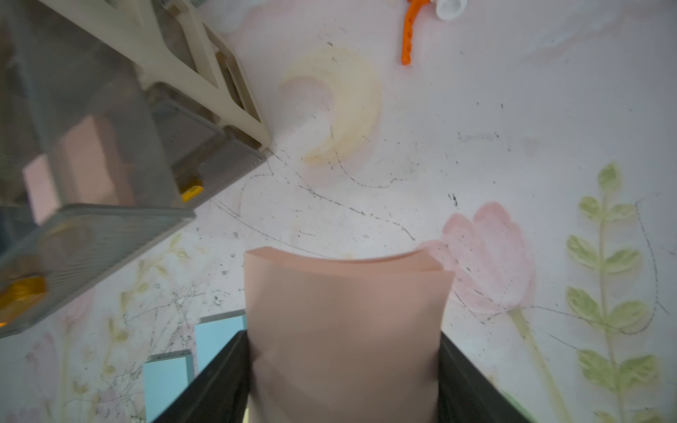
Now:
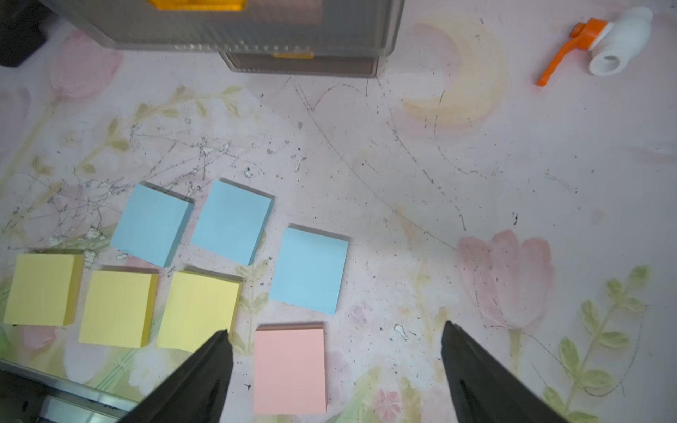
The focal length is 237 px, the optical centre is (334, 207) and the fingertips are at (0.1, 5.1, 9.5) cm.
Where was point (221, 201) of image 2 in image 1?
[207, 340]
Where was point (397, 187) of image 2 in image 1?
[336, 237]
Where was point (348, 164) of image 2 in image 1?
[288, 243]
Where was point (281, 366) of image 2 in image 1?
out of view
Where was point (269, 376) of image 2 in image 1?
out of view
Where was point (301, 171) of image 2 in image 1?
[254, 274]
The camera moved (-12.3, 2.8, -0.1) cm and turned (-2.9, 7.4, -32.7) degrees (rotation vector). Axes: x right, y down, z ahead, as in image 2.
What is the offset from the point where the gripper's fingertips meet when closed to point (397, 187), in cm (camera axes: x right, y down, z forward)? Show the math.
Match in image 1: (336, 237)
Lens distortion: small
With the camera's turn undone = (336, 237) rotated by (2.9, -7.4, 32.7) degrees = (294, 214)
Parallax in x = 294 - 397 = -103 px
Pixels from centre = 294 - 334 = -40 px
Depth = (focal length * move right - pixels from centre * move ahead) / parallax = (237 * (-12.3) - (-40) * (-0.1)) / (-103) = (-2915.1 - 4) / (-103) = -2919.1 / (-103) = 28.3 cm
Right of the camera: about 7.5 cm
Down from the camera: about -2.2 cm
Offset = (right, down, depth) - fingertips = (7.5, -2.2, 28.3) - (0.1, 5.1, 9.5) = (7.4, -7.3, 18.8) cm
If I closed now, would that point be between the fingertips? no
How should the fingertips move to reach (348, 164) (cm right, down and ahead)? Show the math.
Match in image 1: (288, 243)
Lens distortion: small
With the camera's turn undone = (288, 243) rotated by (2.9, -7.4, 32.7) degrees = (248, 192)
Parallax in x = 248 - 348 = -100 px
Pixels from centre = 248 - 334 = -86 px
Depth = (focal length * move right - pixels from centre * move ahead) / parallax = (237 * (-12.3) - (-86) * (-0.1)) / (-100) = (-2915.1 - 8.6) / (-100) = -2923.7 / (-100) = 29.2 cm
Right of the camera: about 1.7 cm
Down from the camera: about -4.9 cm
Offset = (right, down, depth) - fingertips = (1.7, -4.9, 29.2) - (0.1, 5.1, 9.5) = (1.6, -10.0, 19.7) cm
If I closed now, would that point be between the fingertips? no
